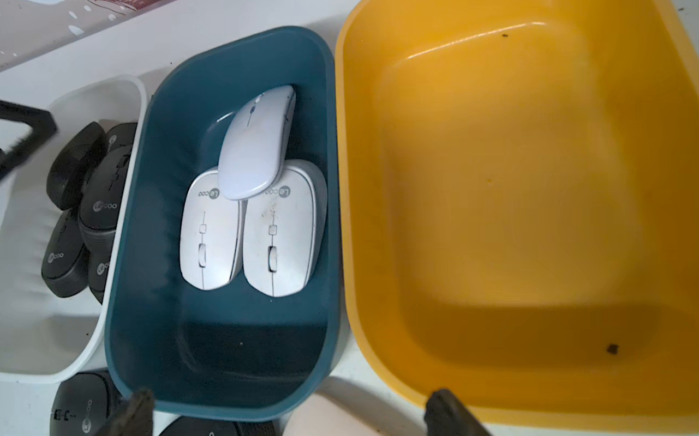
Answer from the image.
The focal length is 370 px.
What depth does the camera see point <243, 177> at? Answer in m. Reply in plain English. -> 0.254 metres, roughly.
Give the range difference of point <299, 289> relative to point <696, 103>. Answer in m. Reply in plain English. -> About 0.073 metres further away.
Depth of point <306, 383> from the viewer? Answer in m. Reply in plain English. -> It's about 0.186 metres away.
Is the distance from the camera to point <463, 382> smaller than the distance from the camera to point <86, 61>? -> yes
Estimate how far from the lens point <413, 290> is. Answer in m. Reply in plain English. -> About 0.250 metres from the camera.
How far is it from point <86, 61> over to point <696, 103>? Answer in m. Reply in plain English. -> Roughly 0.592 metres in a straight line.
